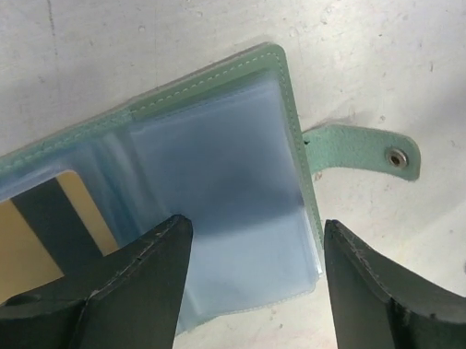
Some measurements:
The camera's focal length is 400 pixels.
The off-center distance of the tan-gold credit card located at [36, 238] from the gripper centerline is 6.4 cm to the left.
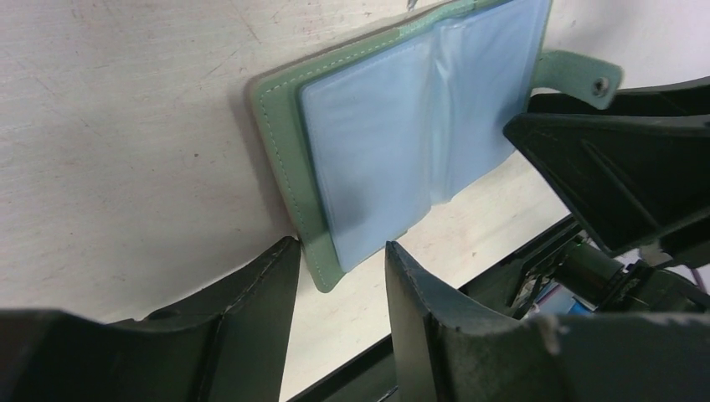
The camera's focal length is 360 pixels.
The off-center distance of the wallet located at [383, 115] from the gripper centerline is 1.6 cm to the right.
